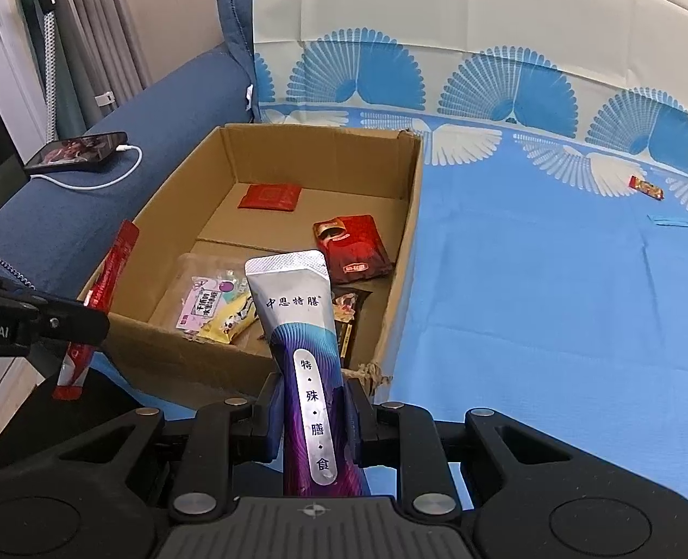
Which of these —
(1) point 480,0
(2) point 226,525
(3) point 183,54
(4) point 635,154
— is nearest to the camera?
(2) point 226,525

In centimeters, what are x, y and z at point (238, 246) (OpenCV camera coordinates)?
(-13.5, -4.3, 50.9)

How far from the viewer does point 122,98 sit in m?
0.949

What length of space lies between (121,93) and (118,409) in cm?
96.0

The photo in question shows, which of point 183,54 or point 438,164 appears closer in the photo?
point 438,164

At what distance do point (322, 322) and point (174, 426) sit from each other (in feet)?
0.282

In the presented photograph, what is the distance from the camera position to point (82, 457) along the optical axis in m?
0.065

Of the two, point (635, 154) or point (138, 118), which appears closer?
point (138, 118)

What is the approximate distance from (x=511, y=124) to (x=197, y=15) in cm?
83.9

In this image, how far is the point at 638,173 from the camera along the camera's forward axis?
60.6 centimetres

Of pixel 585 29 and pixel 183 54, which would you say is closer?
pixel 585 29

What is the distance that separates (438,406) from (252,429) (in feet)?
1.065

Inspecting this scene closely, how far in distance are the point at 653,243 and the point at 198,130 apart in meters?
0.747

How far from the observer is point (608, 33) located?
0.524 meters

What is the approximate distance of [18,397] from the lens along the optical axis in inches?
34.75

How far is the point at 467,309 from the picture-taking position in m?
0.456

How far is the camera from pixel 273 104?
0.776 m

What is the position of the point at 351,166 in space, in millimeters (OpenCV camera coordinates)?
(11, -153, 538)

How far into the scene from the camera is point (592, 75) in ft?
1.917

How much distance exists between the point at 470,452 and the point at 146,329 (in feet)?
0.944

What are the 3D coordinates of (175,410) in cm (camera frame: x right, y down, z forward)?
(-17.5, 13.8, 38.6)

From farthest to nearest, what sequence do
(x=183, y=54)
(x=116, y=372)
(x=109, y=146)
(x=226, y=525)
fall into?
1. (x=183, y=54)
2. (x=109, y=146)
3. (x=116, y=372)
4. (x=226, y=525)

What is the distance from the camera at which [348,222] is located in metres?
0.516
